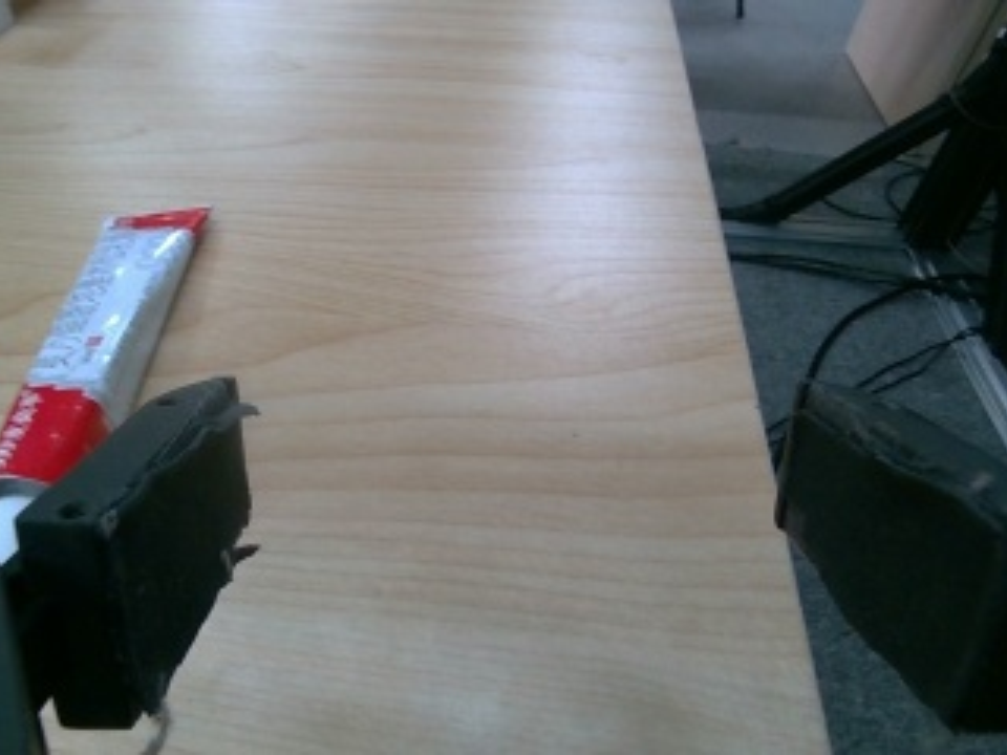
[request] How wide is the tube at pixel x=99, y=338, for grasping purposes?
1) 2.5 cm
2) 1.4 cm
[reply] 1)
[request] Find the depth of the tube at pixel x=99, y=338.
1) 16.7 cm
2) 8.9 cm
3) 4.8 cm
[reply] 1)
